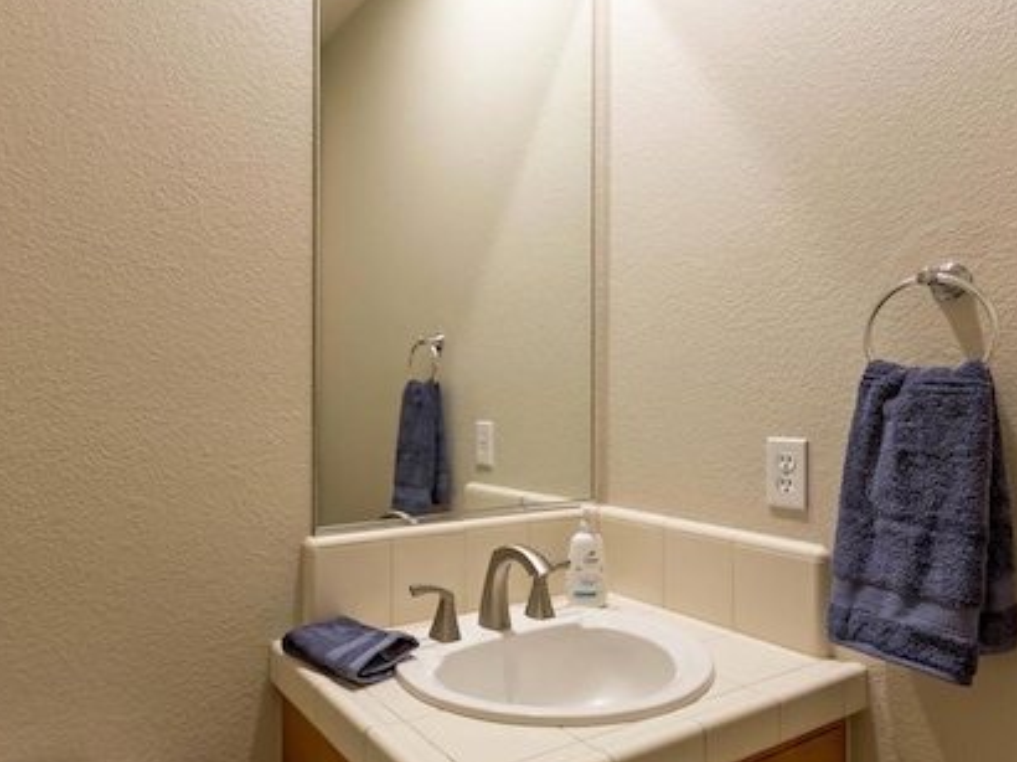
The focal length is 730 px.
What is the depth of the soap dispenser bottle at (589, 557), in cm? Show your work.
Endpoints: (583, 509), (589, 606)
Physical size ≈ 17.6 cm
Apparent size = sqrt((589 - 583)^2 + (606 - 509)^2) = 97 px
Depth = focal length * physical size / apparent size = 730 * 17.6 / 97 = 132.5 cm
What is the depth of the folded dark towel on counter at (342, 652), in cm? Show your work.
Endpoints: (284, 634), (398, 666)
Physical size ≈ 17.2 cm
Apparent size = sqrt((398 - 284)^2 + (666 - 634)^2) = 118 px
Depth = focal length * physical size / apparent size = 730 * 17.2 / 118 = 106.4 cm
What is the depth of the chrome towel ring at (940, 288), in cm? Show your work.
Endpoints: (862, 329), (1000, 329)
Physical size ≈ 17.5 cm
Apparent size = 1000 - 862 = 138 px
Depth = focal length * physical size / apparent size = 730 * 17.5 / 138 = 92.6 cm
